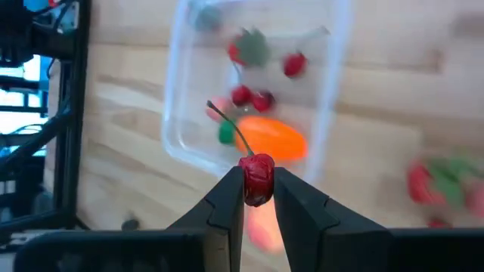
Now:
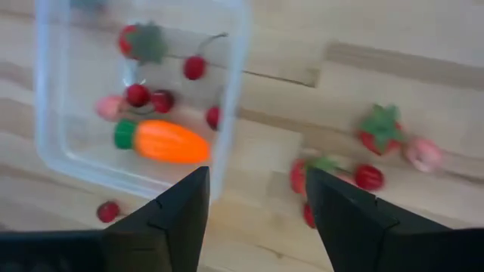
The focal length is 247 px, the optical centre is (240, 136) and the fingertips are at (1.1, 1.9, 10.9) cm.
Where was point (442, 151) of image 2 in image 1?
out of view
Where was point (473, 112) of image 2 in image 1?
out of view
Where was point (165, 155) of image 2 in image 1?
[263, 149]
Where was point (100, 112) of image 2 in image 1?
[209, 112]
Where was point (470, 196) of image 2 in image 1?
out of view
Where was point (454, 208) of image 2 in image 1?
out of view
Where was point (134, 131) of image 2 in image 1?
[235, 128]
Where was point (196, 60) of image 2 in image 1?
[295, 57]
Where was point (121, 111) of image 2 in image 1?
[226, 110]
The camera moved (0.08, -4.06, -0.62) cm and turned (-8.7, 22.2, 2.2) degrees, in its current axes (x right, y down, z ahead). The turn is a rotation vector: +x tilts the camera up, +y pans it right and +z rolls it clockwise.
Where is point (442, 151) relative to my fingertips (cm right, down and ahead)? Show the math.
Same point in image 1: out of view, so can't triangulate
Estimated depth ≈ 21.4 cm
Right of the camera ≈ 17.8 cm
Down from the camera ≈ 1.3 cm
From the fingertips = (right, down, depth) − fingertips = (17.8, 1.3, 21.4) − (1.1, 1.9, 10.9) = (16.7, -0.6, 10.5) cm
Between the fingers? no
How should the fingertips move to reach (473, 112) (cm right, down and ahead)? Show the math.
Same point in image 1: out of view, so can't triangulate
Estimated depth ≈ 20.4 cm
Right of the camera ≈ 19.5 cm
Down from the camera ≈ -2.0 cm
From the fingertips = (right, down, depth) − fingertips = (19.5, -2.0, 20.4) − (1.1, 1.9, 10.9) = (18.4, -3.9, 9.5) cm
Between the fingers? no
